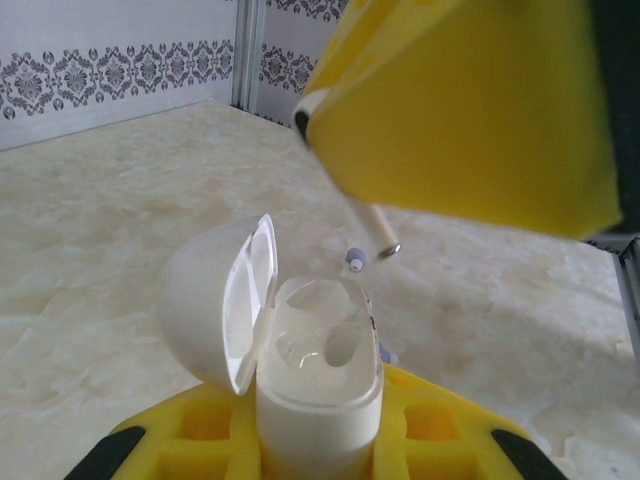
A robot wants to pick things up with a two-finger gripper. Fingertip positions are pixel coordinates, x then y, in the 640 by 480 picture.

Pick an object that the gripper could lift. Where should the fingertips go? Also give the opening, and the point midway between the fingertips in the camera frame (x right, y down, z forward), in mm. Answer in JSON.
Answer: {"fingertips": [[337, 260], [373, 263]], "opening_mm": 39, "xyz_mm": [44, 19, 409]}

